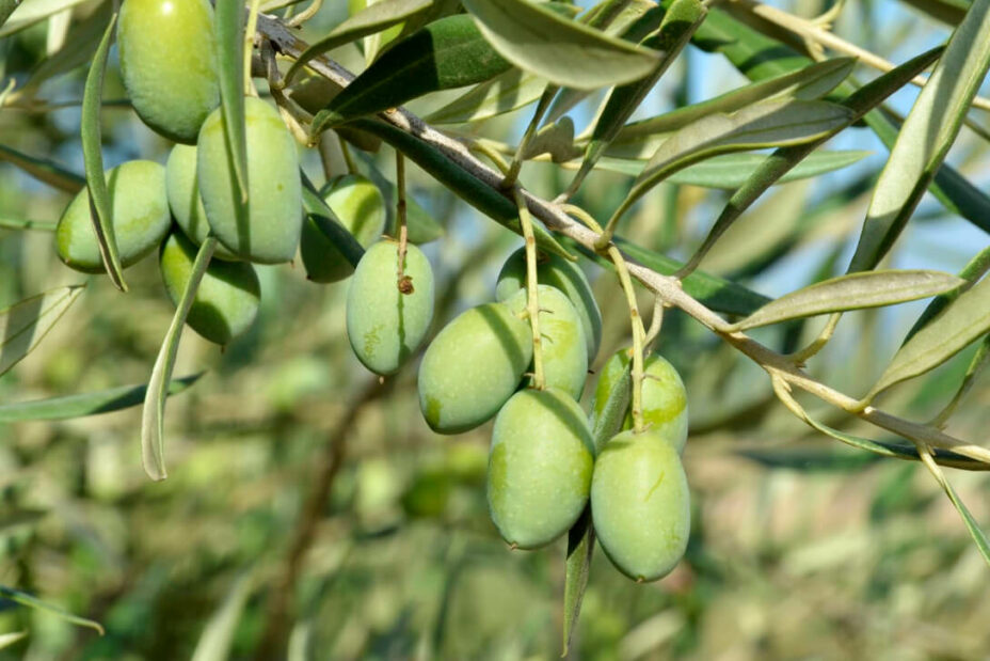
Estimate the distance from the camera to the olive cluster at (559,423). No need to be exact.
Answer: about 22cm
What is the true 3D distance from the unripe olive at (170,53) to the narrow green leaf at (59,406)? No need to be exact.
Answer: about 10cm
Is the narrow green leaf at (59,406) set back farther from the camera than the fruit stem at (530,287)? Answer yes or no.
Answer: yes
